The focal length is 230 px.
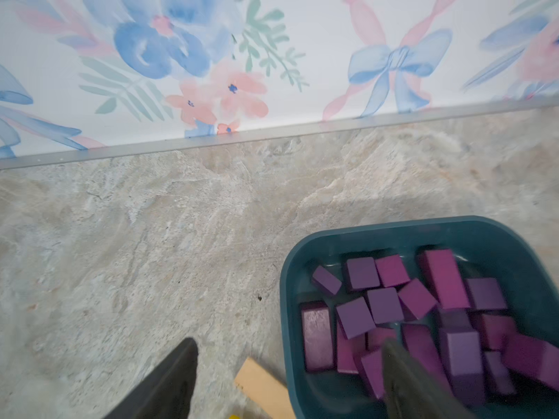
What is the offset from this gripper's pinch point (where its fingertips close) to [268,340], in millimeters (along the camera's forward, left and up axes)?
(153, 16, -78)

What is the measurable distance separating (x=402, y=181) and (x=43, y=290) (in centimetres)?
46.8

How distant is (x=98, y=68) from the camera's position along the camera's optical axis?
0.304 meters

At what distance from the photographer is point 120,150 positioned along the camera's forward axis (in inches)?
15.05

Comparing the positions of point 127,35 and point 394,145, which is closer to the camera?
point 127,35

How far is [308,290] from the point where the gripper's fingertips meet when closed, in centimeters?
17.5

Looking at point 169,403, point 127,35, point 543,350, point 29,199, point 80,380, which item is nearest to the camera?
point 169,403

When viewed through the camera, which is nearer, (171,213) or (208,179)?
(171,213)

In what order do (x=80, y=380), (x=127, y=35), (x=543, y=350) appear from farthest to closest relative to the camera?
(x=127, y=35) → (x=80, y=380) → (x=543, y=350)

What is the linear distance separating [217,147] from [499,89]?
0.481 m

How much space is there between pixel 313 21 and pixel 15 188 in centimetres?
46.1

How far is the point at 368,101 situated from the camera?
380mm

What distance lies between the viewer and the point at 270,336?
249mm

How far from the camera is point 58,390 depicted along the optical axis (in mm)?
241

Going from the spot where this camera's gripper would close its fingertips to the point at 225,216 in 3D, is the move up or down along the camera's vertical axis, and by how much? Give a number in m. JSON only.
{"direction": "up", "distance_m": 0.042}

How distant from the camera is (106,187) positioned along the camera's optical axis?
346mm

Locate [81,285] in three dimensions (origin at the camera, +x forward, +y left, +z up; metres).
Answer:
(0.286, 0.232, -0.084)

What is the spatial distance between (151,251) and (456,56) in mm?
491

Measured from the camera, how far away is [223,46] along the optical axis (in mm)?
295

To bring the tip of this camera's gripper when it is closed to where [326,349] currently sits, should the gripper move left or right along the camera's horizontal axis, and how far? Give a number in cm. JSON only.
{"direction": "right", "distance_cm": 4.2}

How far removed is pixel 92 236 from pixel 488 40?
0.588 meters

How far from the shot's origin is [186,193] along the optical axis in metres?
0.334

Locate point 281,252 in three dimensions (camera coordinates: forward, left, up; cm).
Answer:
(28.9, -0.2, -5.0)

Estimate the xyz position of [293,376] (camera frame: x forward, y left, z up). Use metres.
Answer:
(0.180, -0.012, -0.121)

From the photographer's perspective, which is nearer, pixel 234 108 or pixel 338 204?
pixel 338 204

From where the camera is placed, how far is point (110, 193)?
0.341 metres

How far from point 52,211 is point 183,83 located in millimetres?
240
